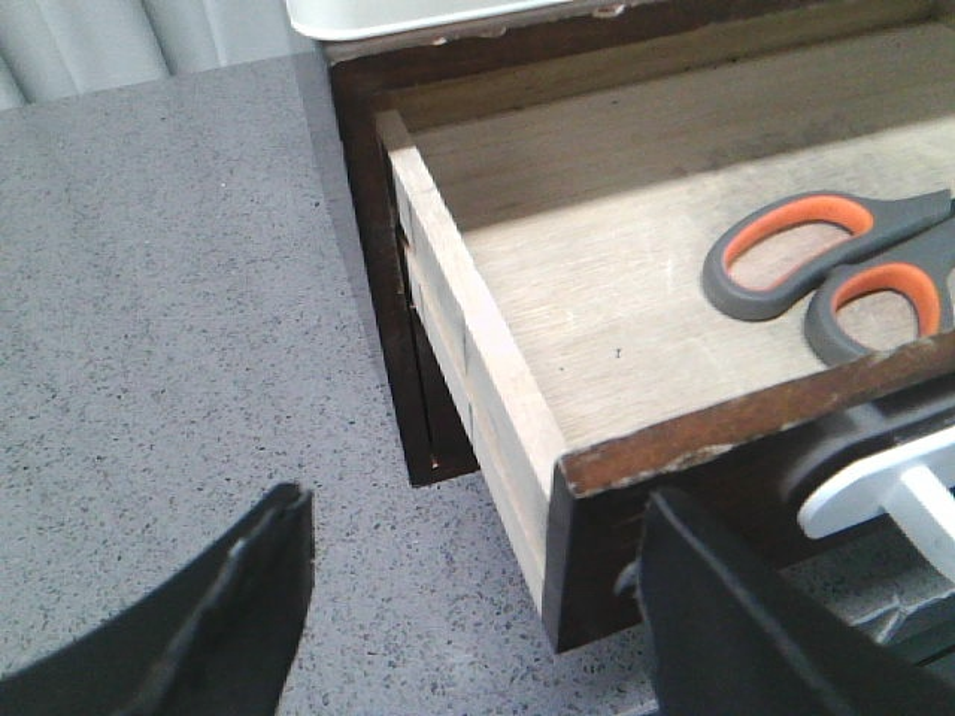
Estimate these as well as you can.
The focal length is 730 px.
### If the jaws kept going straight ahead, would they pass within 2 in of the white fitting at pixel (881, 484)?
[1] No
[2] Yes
1

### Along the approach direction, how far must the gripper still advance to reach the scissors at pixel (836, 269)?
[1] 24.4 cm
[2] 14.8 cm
2

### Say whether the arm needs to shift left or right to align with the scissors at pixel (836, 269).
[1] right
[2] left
1

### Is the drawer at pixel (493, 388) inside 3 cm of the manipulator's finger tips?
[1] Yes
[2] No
2

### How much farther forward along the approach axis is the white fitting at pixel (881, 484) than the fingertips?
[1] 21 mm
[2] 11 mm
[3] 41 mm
3

